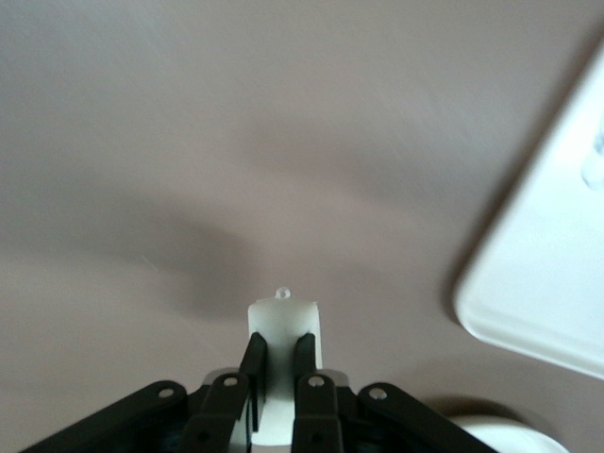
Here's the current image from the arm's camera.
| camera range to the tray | 25.1 cm |
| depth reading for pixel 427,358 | 27.1 cm |
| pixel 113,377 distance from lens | 25.3 cm |
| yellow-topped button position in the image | not in this picture |
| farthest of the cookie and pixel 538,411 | not found |
